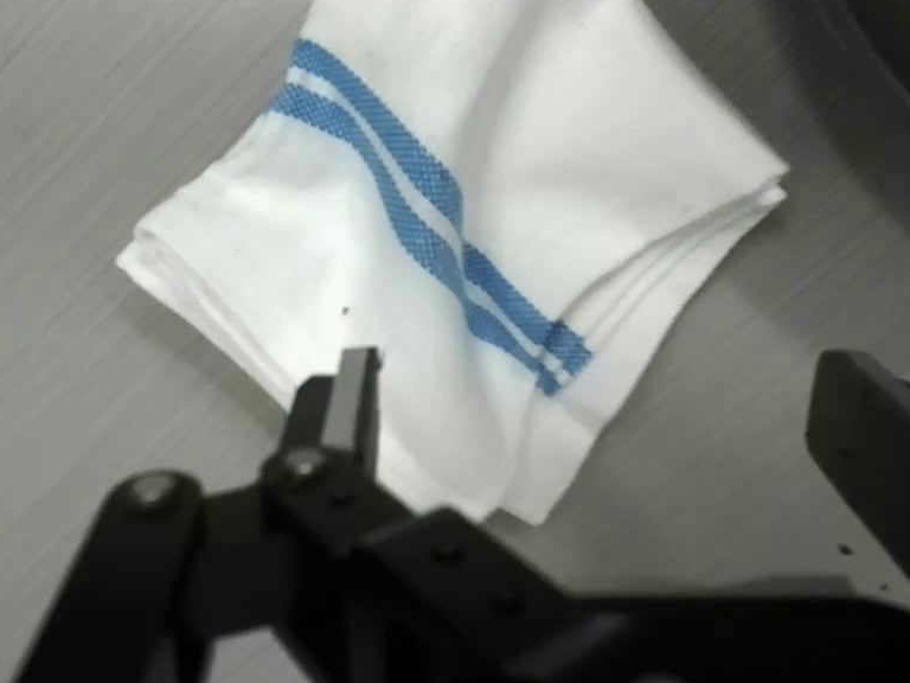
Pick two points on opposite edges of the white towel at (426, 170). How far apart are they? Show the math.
True size ≈ 14.4 cm
Opposite edges: (289, 69), (658, 341)
Size in the image = √((658 - 289)² + (341 - 69)²) = 458 px
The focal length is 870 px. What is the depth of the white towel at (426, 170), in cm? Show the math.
Distance = focal length × true size / size in the image = 870 × 14.4 / 458 = 27.4 cm
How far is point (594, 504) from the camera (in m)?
0.307
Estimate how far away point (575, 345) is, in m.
0.282
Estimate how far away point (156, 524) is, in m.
0.101
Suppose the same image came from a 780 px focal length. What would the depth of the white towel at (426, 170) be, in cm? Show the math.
Distance = focal length × true size / size in the image = 780 × 14.4 / 458 = 24.5 cm
